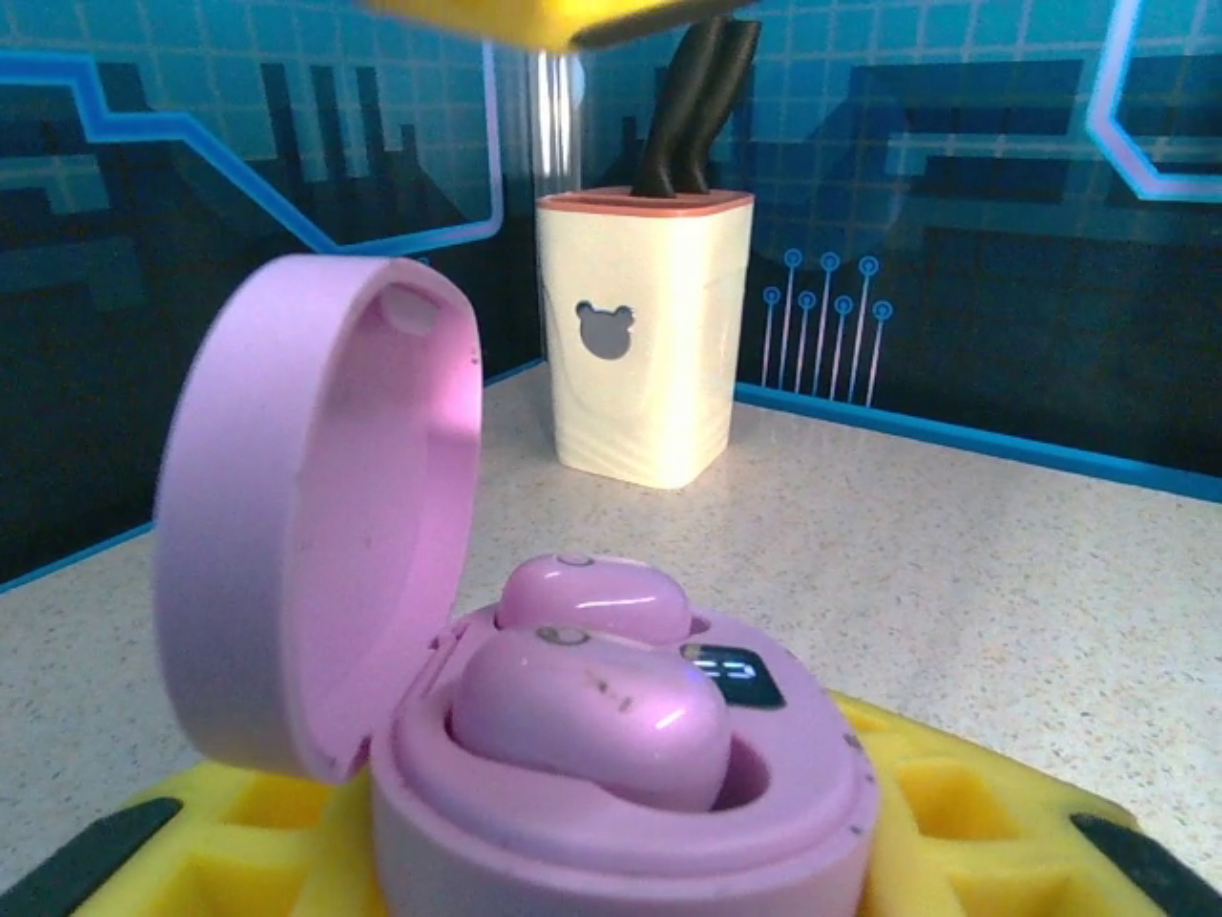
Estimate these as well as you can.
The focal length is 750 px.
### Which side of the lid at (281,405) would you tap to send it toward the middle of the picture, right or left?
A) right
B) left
B)

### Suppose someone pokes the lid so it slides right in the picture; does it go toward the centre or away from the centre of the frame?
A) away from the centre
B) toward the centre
B)

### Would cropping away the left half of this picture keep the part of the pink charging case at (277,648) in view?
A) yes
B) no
B)

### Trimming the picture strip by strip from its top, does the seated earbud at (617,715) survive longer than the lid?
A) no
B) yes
B)

